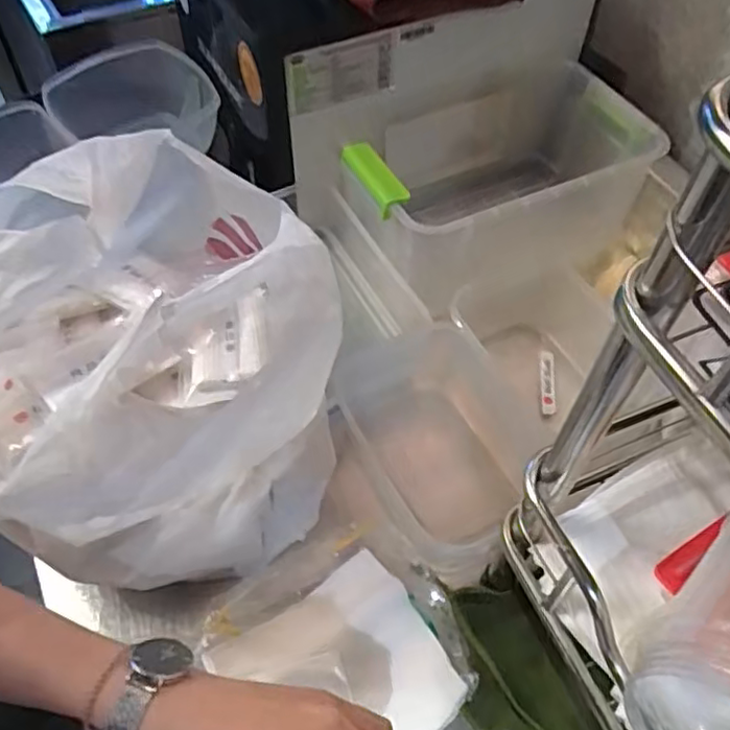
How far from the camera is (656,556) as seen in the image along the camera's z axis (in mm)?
448

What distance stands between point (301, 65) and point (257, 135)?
210 millimetres

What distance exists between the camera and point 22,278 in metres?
0.464

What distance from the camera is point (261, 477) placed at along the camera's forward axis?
0.520 meters

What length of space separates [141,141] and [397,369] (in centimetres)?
30.6

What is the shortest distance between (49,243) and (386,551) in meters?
0.358

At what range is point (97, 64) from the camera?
896mm

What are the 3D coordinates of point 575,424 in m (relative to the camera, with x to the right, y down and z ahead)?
(0.115, 0.033, 0.366)

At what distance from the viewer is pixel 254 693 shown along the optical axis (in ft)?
1.065

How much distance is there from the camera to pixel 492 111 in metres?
0.813

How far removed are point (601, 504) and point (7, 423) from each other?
432 millimetres

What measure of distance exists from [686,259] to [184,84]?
0.791 meters

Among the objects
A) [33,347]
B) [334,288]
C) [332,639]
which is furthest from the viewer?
[33,347]

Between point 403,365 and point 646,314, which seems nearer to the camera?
point 646,314

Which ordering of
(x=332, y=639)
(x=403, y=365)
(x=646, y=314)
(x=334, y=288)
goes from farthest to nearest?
(x=403, y=365)
(x=332, y=639)
(x=334, y=288)
(x=646, y=314)

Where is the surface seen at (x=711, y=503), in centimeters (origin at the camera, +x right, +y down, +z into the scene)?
(24.6, 9.9, 47.4)

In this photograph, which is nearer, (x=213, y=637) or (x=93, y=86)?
(x=213, y=637)

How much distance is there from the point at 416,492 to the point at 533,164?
48.7 centimetres

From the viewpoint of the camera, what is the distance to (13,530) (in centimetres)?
48.6

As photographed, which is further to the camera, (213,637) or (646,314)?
(213,637)

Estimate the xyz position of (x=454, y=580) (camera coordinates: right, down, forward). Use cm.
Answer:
(7.9, 18.9, 58.5)

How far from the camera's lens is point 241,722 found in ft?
1.016

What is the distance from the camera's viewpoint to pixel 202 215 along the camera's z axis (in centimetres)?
58.4
